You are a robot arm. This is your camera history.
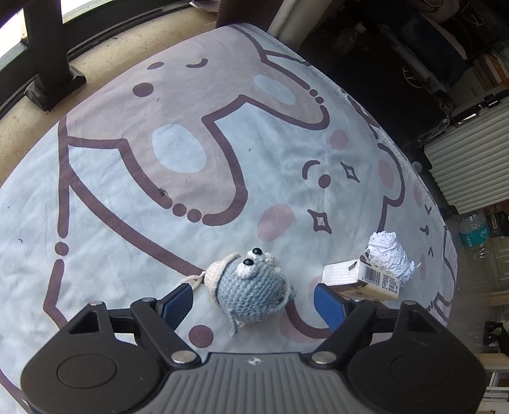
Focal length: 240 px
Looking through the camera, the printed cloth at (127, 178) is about 19.0 cm away.
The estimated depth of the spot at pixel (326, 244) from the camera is 25.4 cm.
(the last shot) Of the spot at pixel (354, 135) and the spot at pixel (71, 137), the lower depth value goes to the spot at pixel (71, 137).
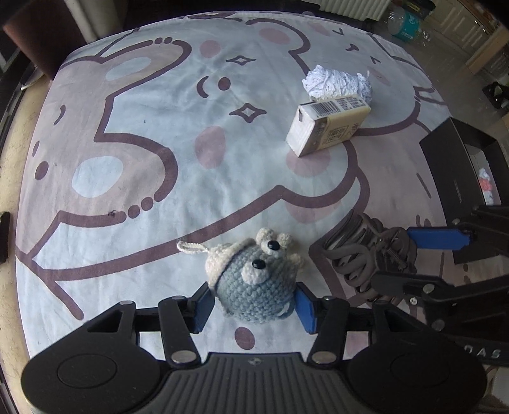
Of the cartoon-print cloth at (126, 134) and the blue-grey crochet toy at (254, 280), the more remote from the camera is the cartoon-print cloth.
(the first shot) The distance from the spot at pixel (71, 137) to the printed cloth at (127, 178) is 8.9 cm.
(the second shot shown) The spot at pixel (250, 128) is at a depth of 22.0 cm.
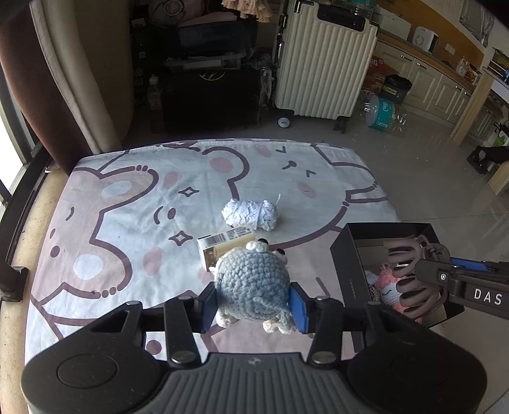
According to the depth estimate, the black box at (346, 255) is 32.5 cm from the camera.
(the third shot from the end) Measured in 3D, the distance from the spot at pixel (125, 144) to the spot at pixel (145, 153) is 2.5 cm.
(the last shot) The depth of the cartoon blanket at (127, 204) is 38.9 cm.
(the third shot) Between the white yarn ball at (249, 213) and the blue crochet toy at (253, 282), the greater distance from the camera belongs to the white yarn ball.
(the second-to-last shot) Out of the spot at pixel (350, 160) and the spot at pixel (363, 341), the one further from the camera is the spot at pixel (350, 160).
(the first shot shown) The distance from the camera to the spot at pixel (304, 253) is 24.0 cm.
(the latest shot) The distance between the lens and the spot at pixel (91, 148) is 43.7 cm.
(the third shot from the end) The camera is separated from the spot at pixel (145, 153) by 20.1 cm.
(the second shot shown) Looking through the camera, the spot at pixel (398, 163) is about 23.9 cm away.
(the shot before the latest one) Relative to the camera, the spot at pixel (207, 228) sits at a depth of 19.4 cm.
